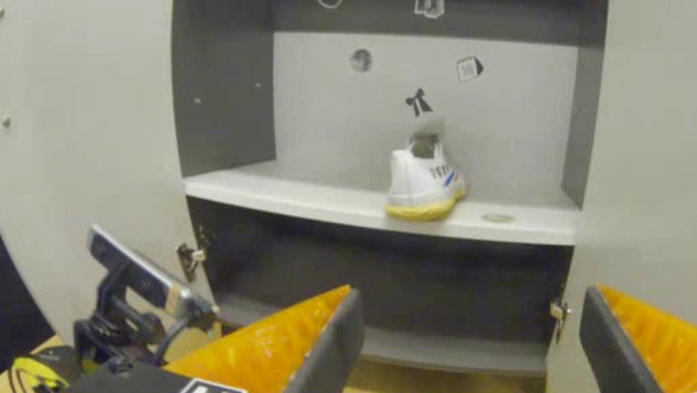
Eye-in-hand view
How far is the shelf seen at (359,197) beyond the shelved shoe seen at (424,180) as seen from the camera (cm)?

9.3

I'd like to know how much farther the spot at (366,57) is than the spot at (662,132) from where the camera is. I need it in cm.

45.8

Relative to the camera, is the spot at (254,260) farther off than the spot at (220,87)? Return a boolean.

True

